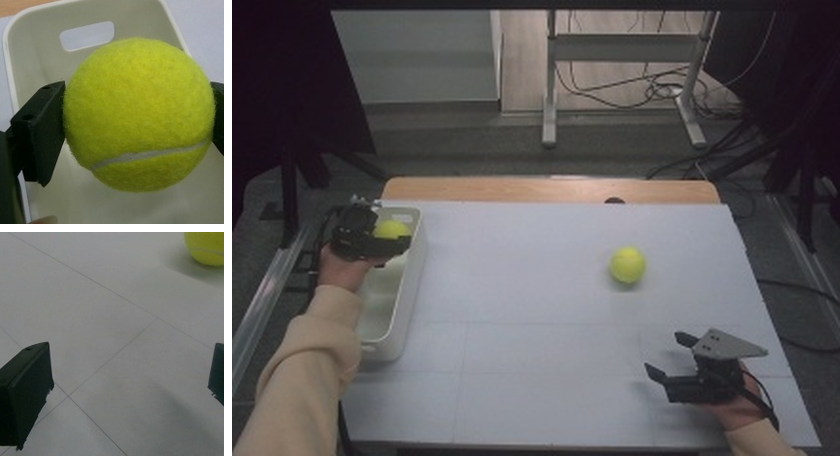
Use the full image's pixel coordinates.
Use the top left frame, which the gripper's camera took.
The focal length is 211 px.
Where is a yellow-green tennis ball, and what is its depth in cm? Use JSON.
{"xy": [138, 114], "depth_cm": 7.6}
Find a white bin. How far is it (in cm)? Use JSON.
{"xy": [34, 56], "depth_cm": 14.9}
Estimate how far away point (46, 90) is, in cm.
9.6
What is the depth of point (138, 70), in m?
0.078
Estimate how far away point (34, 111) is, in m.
0.079
